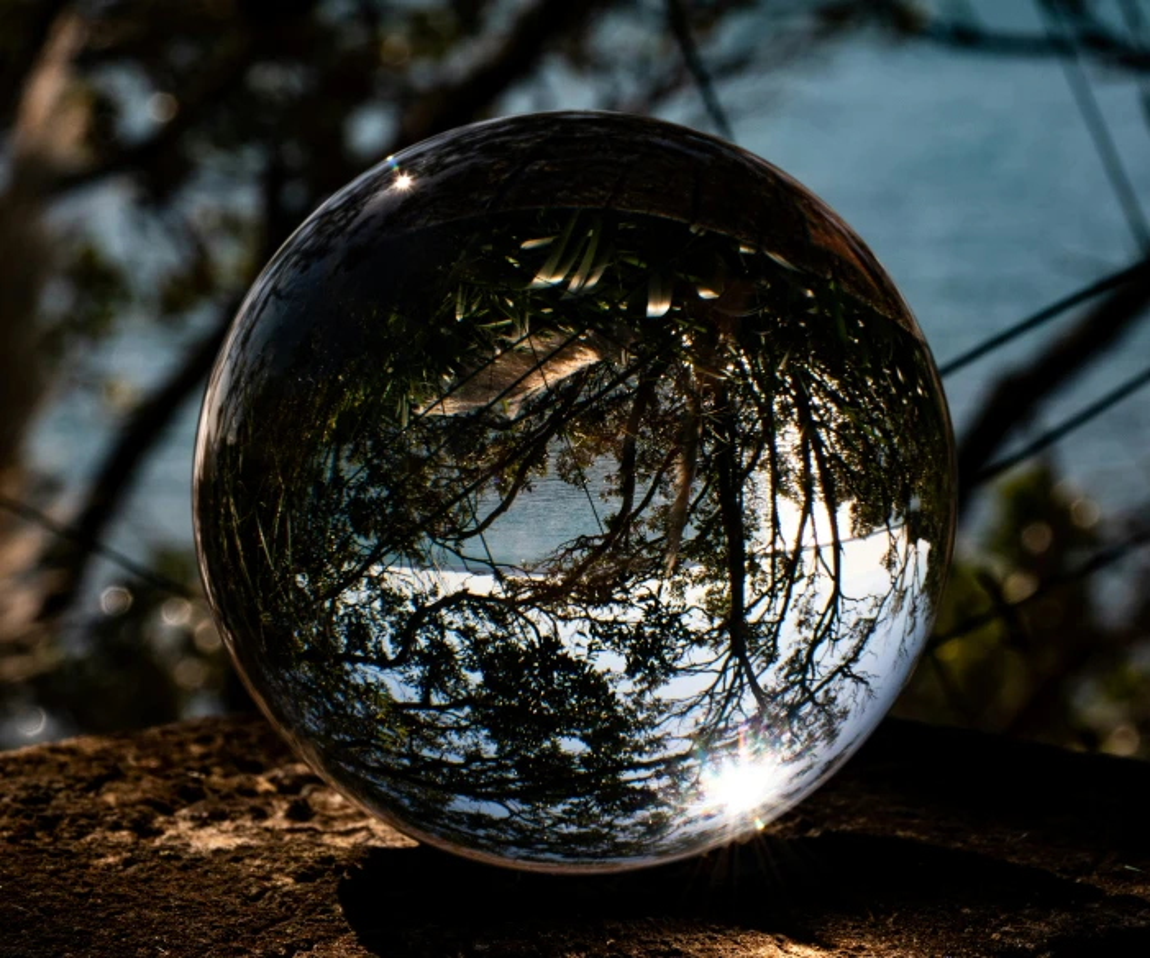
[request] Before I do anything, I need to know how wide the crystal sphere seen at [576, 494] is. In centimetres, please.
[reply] Around 8.0 cm across.
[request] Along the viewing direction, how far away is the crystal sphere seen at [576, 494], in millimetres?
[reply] I'd say 181 mm.
